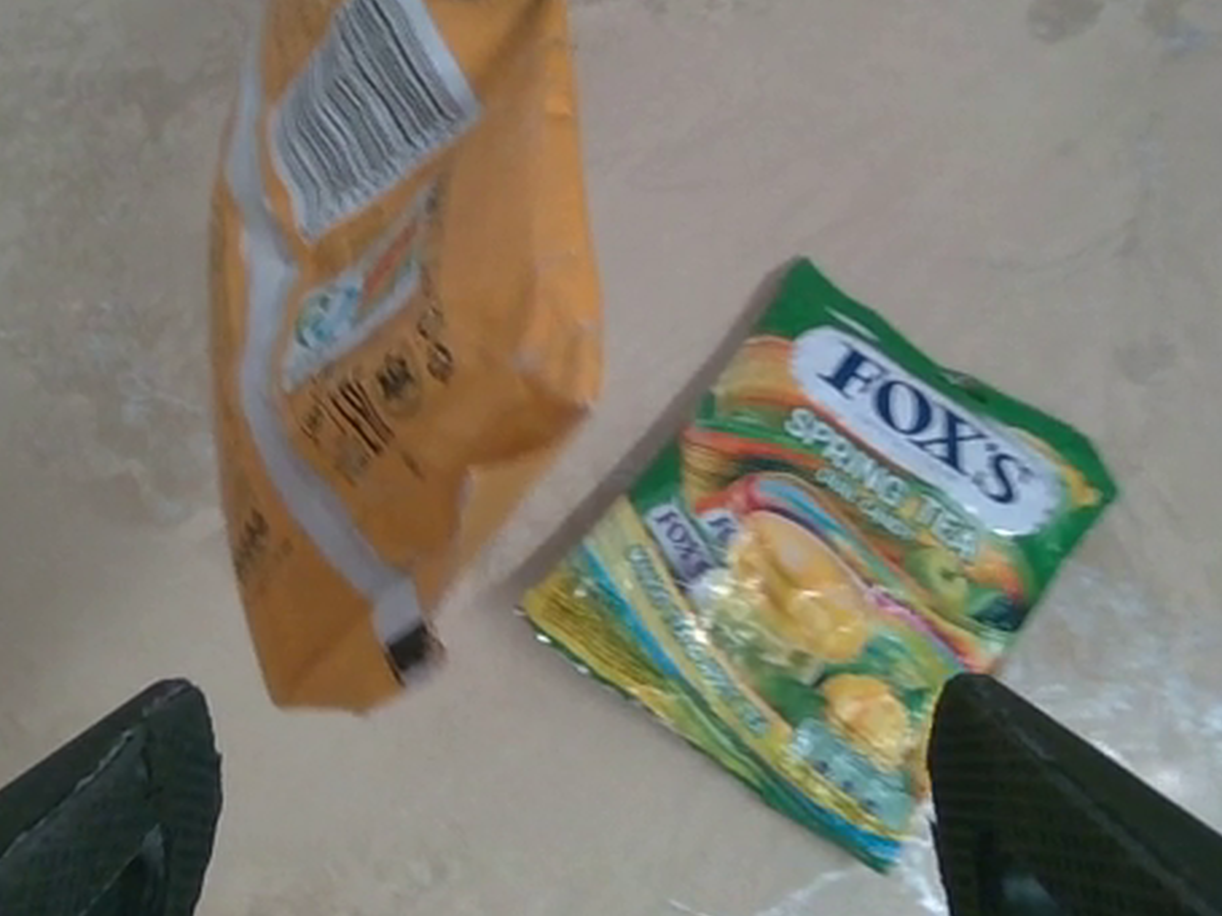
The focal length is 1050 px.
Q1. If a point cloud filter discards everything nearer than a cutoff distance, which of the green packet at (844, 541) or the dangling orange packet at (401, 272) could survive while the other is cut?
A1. the green packet

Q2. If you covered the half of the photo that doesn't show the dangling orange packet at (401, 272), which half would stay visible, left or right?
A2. left

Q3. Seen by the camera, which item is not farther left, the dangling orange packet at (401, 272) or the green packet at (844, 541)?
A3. the green packet

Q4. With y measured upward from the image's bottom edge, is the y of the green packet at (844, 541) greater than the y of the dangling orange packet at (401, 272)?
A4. no

